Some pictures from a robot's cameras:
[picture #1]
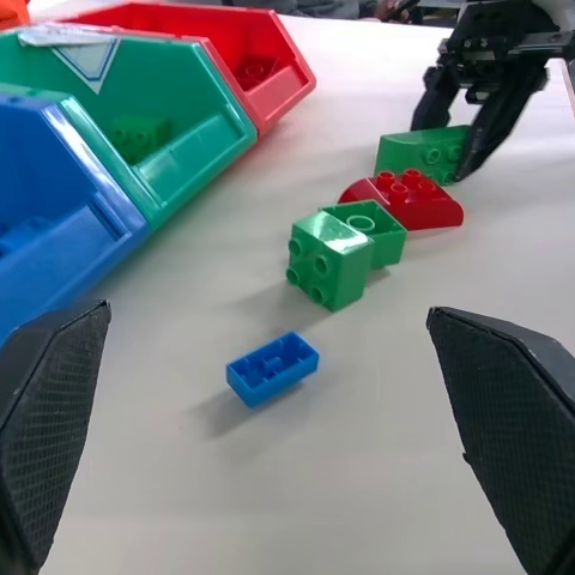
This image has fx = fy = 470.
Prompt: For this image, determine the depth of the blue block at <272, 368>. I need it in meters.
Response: Approximately 0.172 meters.

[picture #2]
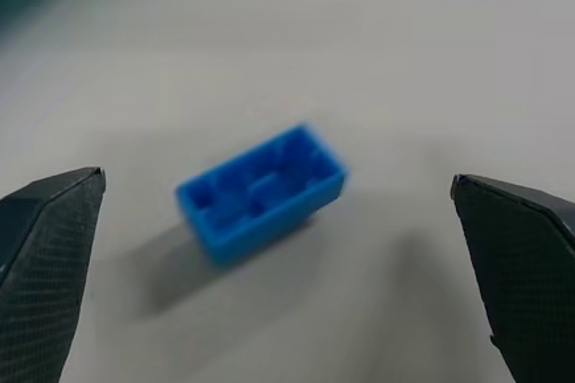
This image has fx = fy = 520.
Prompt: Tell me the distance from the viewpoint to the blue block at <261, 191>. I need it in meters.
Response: Approximately 0.112 meters.

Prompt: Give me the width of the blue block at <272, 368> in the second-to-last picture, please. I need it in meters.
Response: Approximately 0.018 meters.

